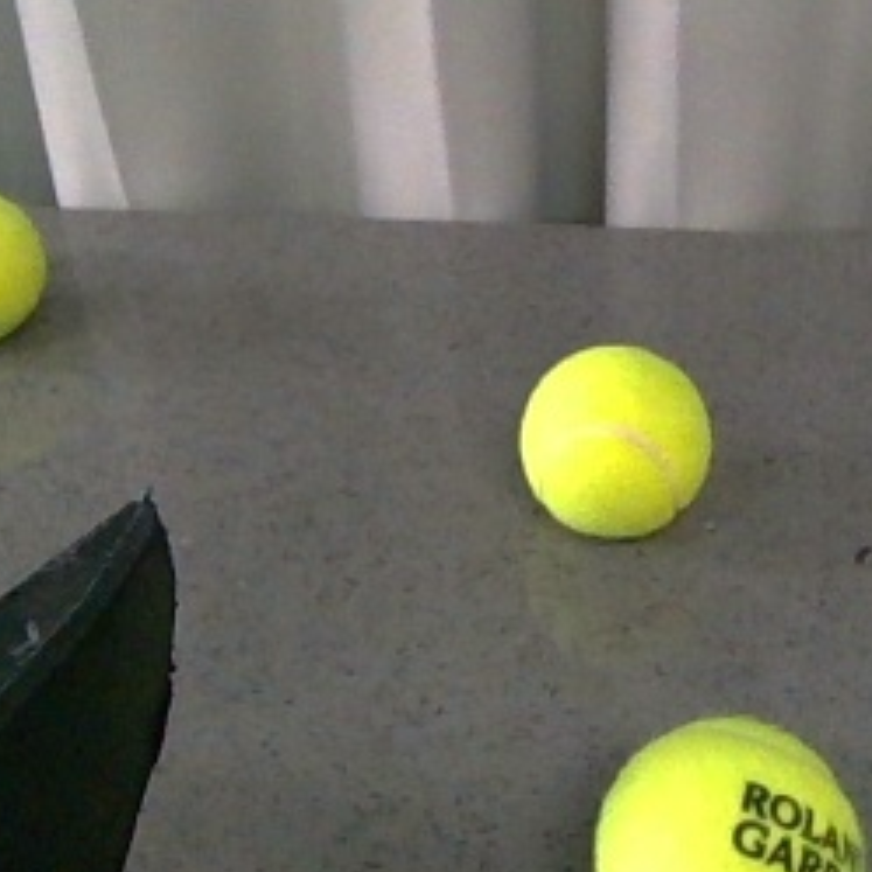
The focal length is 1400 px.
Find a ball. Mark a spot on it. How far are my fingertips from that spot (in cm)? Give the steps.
Where the fingertips would meet: at (727, 551), depth ~ 10.0 cm
Ball: at (730, 842), depth ~ 33.2 cm
Ahead = object depth - fingertip depth = 33.2 - 10.0 = 23.2 cm
Right of the fingertips ~ 1.9 cm
Down from the fingertips ~ 12.2 cm
Total distance = sqrt(ahead**2 + right**2 + down**2) = sqrt(23.2**2 + 1.9**2 + 12.2**2) = 26.3 cm
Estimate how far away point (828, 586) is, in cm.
48.7
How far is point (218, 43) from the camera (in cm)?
70.3
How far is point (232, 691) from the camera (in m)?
0.446
